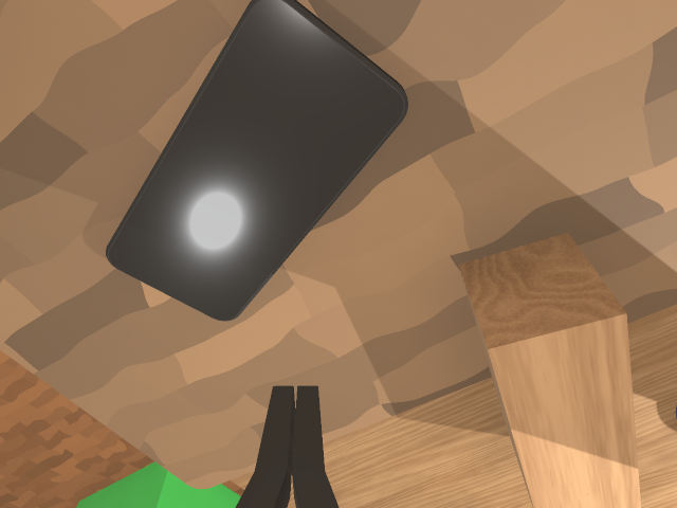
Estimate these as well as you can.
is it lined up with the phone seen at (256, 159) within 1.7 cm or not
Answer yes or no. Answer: no
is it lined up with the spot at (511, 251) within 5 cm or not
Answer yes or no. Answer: no
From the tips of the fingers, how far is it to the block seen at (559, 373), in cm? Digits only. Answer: 12.5
